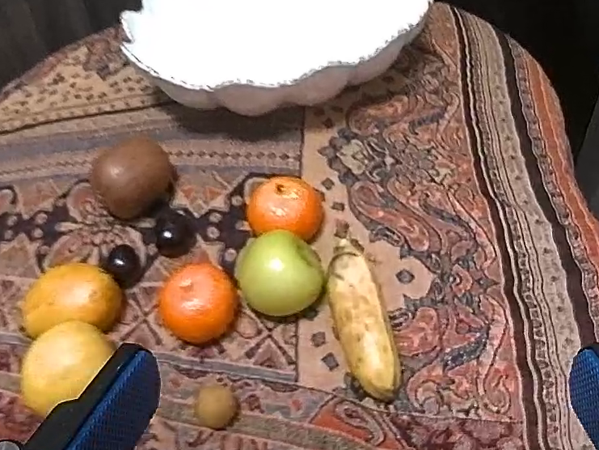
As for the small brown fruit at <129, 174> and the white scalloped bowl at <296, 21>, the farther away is the white scalloped bowl.
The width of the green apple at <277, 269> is 4.7 cm.
